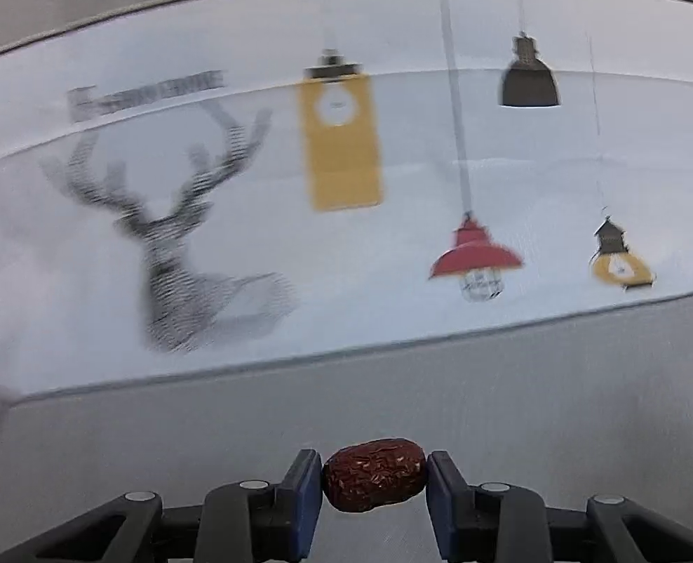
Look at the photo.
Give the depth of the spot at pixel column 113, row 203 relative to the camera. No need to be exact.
42 centimeters.

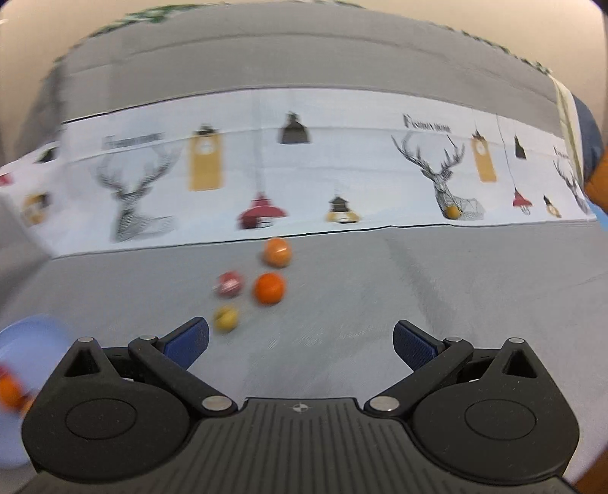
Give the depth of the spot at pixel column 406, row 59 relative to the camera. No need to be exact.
50 centimeters.

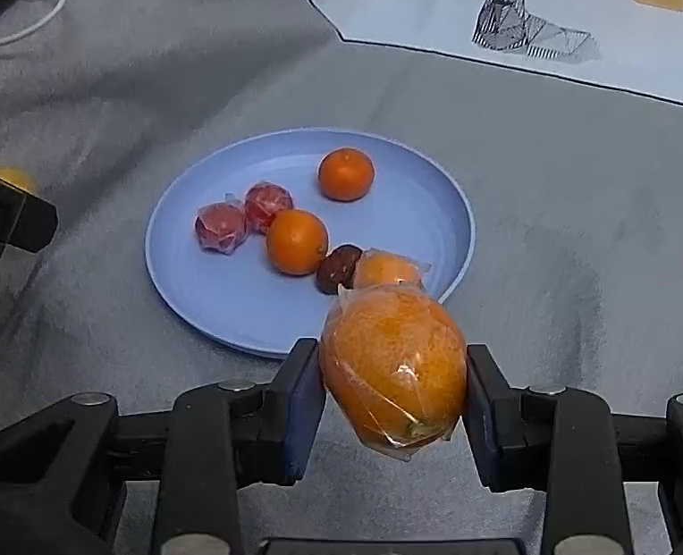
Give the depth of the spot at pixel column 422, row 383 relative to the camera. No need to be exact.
12 centimeters.

